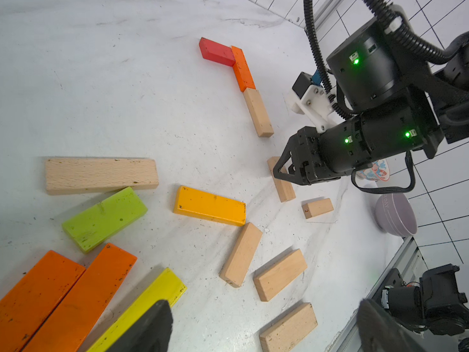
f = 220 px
What is the distance that the fingertips are from the wood block at column 258, row 111?
[A] 35 centimeters
[B] 157 centimeters
[C] 74 centimeters
[D] 16 centimeters
=> [A] 35 centimeters
Relative to the gripper, where exactly is the red block at column 215, row 51: left/right, above/below, ahead/behind?
[A] 8 centimeters right / 11 centimeters up / 37 centimeters forward
[B] 8 centimeters right / 11 centimeters down / 37 centimeters forward
[C] 8 centimeters left / 11 centimeters down / 37 centimeters forward
[D] 8 centimeters left / 11 centimeters up / 37 centimeters forward
=> [D] 8 centimeters left / 11 centimeters up / 37 centimeters forward
What's the z-distance of the green block at column 104, row 218 from the camera?
[A] 10 centimeters
[B] 39 centimeters
[C] 20 centimeters
=> [C] 20 centimeters
TCP to the orange block at column 243, row 72, side/vertical/depth components?
[A] 3 centimeters right / 8 centimeters down / 39 centimeters forward
[B] 3 centimeters left / 8 centimeters down / 39 centimeters forward
[C] 3 centimeters right / 8 centimeters up / 39 centimeters forward
[D] 3 centimeters left / 8 centimeters up / 39 centimeters forward
=> [D] 3 centimeters left / 8 centimeters up / 39 centimeters forward
How far ahead of your fingertips is the amber block at column 210, row 204, counting only the way the gripper faces?
[A] 78 centimeters
[B] 36 centimeters
[C] 17 centimeters
=> [C] 17 centimeters
State the lateral offset of the green block at column 104, row 218 with respect to the gripper tips.
[A] 14 centimeters left
[B] 14 centimeters right
=> [A] 14 centimeters left
How far is the amber block at column 210, row 204 displaced sideways from the gripper fingers?
[A] 6 centimeters right
[B] 6 centimeters left
=> [B] 6 centimeters left
